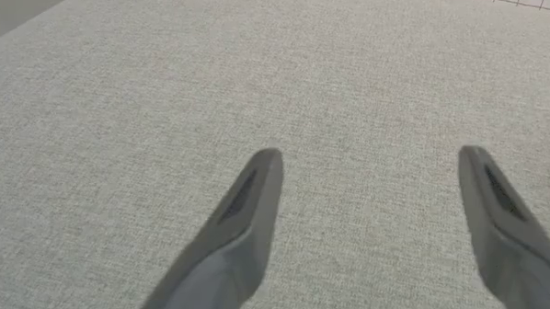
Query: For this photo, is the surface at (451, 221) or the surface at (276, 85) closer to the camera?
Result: the surface at (451, 221)
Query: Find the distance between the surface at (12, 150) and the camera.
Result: 255 mm
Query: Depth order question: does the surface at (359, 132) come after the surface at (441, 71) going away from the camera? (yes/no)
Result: no
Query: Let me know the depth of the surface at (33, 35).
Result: 358 mm
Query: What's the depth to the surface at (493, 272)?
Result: 78 mm
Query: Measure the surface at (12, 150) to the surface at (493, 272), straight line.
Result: 249 mm
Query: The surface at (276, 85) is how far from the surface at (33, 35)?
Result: 199 mm
